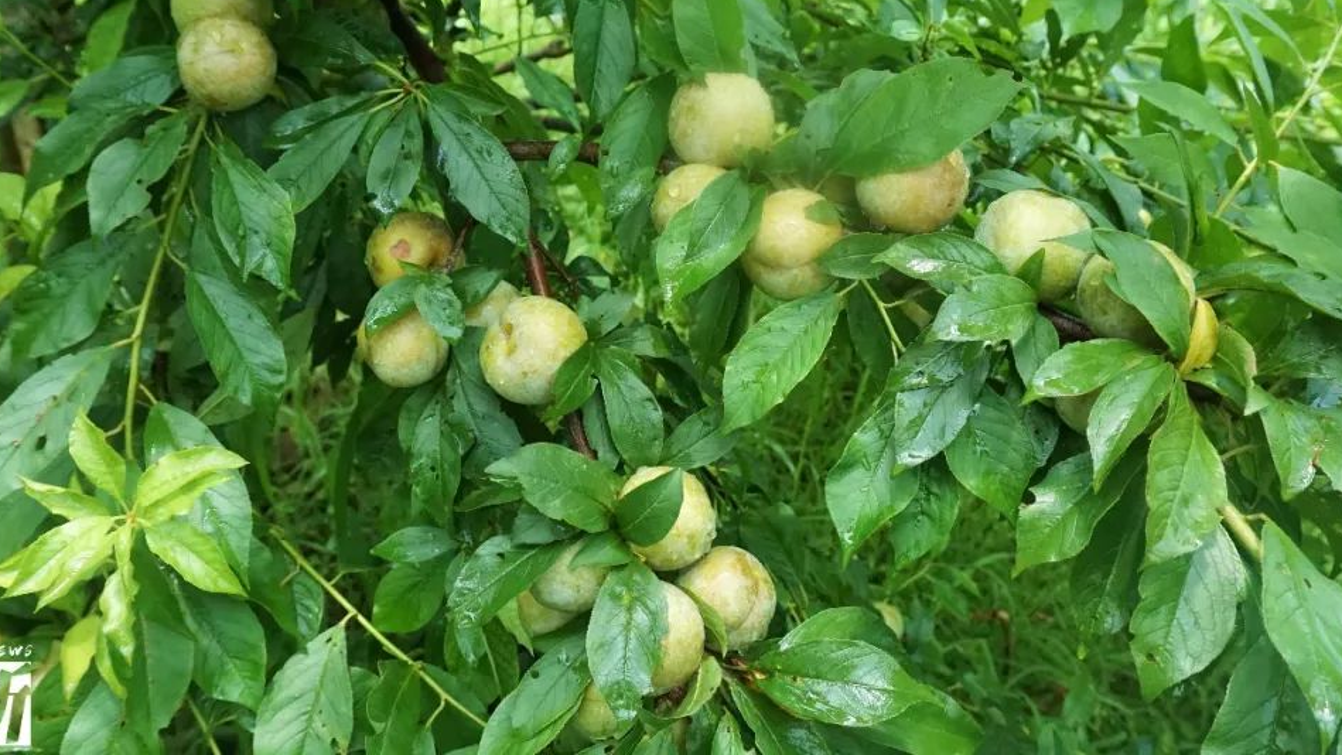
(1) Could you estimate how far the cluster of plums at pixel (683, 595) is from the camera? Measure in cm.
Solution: About 59.3 cm
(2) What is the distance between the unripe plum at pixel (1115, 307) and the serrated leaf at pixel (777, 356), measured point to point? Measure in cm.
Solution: About 12.9 cm
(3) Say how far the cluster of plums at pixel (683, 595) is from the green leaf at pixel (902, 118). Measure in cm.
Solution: About 20.7 cm
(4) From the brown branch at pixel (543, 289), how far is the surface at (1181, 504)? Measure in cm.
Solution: About 29.9 cm
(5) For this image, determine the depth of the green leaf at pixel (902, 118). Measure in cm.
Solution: About 58.7 cm
